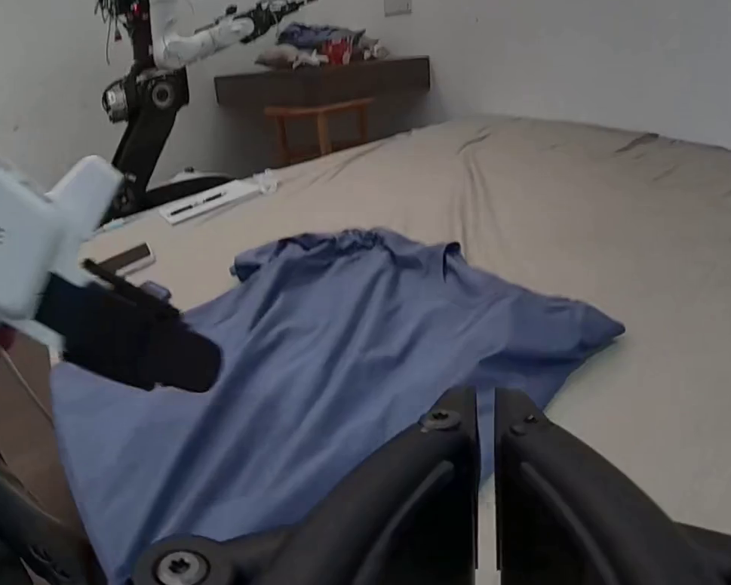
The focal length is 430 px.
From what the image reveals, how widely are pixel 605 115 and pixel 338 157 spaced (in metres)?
0.866

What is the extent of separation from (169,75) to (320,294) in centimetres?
123.4

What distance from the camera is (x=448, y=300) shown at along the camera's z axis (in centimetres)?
48.4

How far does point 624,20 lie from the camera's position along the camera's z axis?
0.929 meters

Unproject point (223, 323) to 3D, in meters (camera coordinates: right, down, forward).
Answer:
(-0.170, 0.040, 0.504)

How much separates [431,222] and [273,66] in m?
1.395

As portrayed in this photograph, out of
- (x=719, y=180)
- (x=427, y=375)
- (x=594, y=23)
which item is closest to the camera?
(x=427, y=375)

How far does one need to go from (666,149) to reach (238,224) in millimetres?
1077

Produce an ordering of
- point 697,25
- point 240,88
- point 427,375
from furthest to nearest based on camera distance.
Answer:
point 240,88, point 697,25, point 427,375

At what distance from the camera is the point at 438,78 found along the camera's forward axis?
159.9cm

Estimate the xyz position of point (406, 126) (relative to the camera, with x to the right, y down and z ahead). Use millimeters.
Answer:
(168, -759, 1866)

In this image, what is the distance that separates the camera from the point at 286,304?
520mm

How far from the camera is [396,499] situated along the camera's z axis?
71mm

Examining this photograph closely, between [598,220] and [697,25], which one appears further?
[697,25]

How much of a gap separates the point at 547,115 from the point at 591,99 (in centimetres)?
18.5

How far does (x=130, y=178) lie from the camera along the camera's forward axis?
4.424 feet

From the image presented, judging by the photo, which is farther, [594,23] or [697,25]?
[594,23]

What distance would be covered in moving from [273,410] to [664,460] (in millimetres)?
326

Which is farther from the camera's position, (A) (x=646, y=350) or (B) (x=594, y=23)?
(B) (x=594, y=23)

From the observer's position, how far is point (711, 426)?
0.866ft

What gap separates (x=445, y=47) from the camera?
4.919 feet

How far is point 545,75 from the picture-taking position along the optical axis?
48.52 inches

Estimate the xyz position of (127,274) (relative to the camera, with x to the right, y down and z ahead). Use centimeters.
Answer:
(-38.9, -1.3, 64.3)
